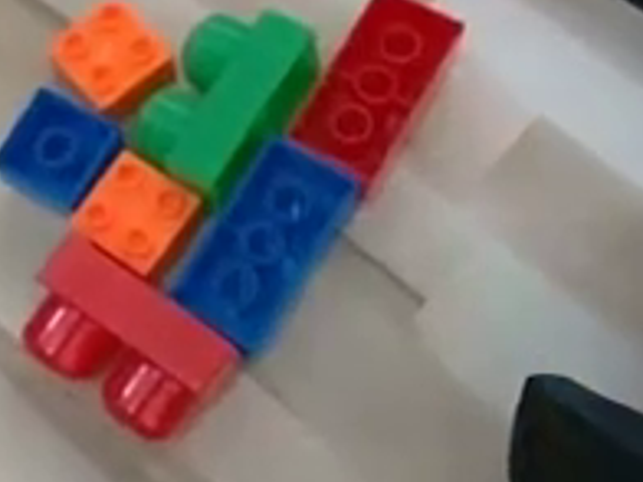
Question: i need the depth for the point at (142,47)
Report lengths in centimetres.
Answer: 35.7 cm.

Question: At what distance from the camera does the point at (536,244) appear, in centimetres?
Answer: 36.4 cm.

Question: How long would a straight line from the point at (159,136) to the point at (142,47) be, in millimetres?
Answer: 36 mm.

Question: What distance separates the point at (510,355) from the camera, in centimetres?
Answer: 35.2 cm.

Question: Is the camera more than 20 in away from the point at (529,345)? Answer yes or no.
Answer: No.

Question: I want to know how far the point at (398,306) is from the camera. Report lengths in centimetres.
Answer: 35.5 cm.

